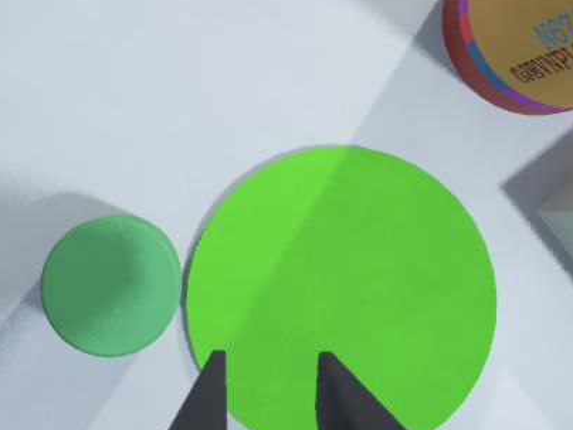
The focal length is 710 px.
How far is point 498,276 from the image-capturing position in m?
0.245

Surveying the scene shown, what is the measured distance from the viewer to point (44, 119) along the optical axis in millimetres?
223

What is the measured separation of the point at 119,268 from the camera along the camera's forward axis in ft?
0.646

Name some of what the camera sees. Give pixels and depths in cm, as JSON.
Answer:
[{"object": "coaster", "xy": [343, 290], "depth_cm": 23.4}, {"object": "cylinder", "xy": [111, 285], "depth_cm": 19.7}]

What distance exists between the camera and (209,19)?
22.9 cm

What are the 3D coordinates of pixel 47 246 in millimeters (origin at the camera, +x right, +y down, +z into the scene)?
(-77, 10, 224)

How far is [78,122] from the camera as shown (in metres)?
0.224

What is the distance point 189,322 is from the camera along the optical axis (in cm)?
22.7

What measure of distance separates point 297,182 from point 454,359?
0.249 ft

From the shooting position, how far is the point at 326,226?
0.763ft

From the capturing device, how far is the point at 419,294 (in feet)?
0.778

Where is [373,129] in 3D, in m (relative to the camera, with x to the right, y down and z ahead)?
(0.028, -0.028, 0.238)
